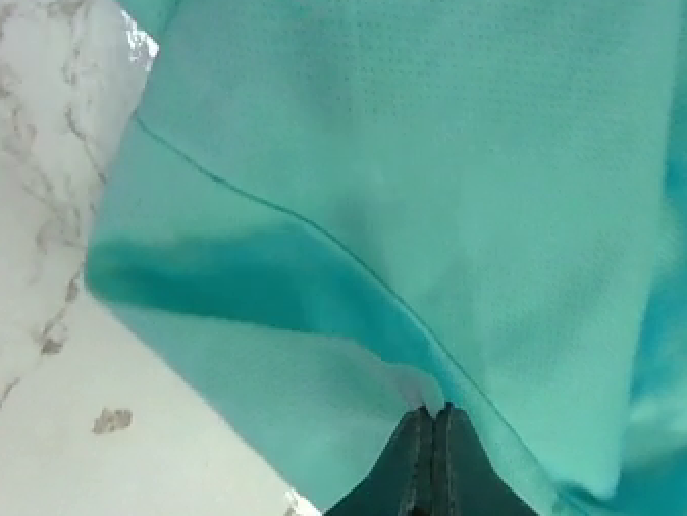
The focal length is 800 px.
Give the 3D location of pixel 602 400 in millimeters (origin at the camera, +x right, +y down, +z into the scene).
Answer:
(61, 34, 183)

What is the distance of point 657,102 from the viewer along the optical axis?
0.15 m

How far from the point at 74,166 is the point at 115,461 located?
7.8 cm

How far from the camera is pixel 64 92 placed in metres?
0.17

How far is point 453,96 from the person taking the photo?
15.1 centimetres

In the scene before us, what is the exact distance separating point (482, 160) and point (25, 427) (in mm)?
132

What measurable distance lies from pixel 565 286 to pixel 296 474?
8.3cm

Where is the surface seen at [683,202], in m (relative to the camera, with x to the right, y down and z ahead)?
(0.072, -0.012, 0.164)

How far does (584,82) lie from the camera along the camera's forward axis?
5.84 inches

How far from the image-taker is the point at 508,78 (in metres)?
0.15

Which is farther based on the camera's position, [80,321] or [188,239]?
[80,321]

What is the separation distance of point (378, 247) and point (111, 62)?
64 mm

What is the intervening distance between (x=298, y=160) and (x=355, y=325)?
0.04m

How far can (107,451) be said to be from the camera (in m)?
0.21

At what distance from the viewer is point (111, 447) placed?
0.21 meters

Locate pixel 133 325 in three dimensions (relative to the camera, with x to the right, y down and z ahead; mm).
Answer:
(-46, 15, 184)

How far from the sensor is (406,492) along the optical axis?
10.1cm

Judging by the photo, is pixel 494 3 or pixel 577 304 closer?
pixel 494 3

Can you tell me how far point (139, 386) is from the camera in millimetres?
200

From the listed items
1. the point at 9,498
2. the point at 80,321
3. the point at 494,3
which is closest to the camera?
the point at 494,3

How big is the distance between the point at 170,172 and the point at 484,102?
0.06 meters

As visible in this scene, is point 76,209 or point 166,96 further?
point 76,209

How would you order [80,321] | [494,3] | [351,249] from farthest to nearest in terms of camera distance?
[80,321] > [351,249] > [494,3]
